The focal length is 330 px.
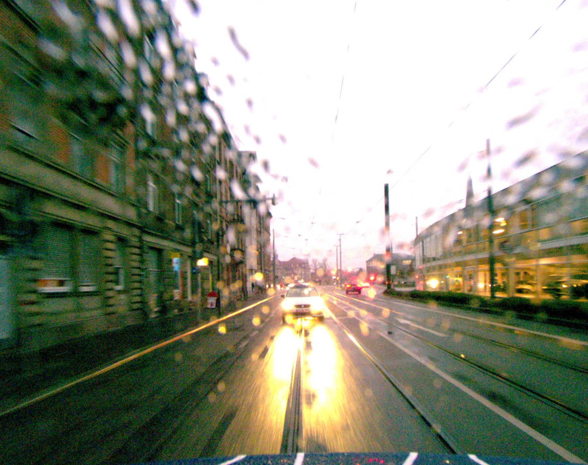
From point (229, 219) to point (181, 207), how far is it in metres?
12.0

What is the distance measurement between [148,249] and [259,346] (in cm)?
894

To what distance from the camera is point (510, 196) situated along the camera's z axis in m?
21.2

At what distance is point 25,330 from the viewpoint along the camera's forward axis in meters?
8.00

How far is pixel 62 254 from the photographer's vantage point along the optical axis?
398 inches

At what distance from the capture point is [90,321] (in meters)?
10.5

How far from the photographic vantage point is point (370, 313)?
16569 millimetres

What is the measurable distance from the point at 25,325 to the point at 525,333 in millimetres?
13510

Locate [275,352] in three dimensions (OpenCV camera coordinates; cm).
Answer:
(-46, 290, 772)

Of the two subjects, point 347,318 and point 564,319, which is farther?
point 347,318

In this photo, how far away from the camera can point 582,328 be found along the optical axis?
933cm

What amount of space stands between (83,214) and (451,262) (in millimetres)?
27857

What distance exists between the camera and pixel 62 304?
957 cm

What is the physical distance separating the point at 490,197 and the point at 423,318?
42.6 feet

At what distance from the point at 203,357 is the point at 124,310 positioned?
6.67 m

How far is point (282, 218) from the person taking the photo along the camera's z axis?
919 inches

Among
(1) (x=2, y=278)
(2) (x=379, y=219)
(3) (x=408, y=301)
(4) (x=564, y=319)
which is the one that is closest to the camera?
(1) (x=2, y=278)

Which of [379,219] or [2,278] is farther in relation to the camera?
[379,219]

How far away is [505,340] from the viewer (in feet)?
27.4

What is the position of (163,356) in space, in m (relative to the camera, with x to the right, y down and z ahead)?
(-3.24, 3.08, 7.97)

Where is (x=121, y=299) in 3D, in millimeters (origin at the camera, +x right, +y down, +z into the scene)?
(-6539, 2559, 12521)

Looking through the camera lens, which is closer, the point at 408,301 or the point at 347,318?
the point at 347,318

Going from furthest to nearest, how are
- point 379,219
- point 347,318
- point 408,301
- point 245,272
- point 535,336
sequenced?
point 245,272 > point 408,301 > point 379,219 > point 347,318 > point 535,336
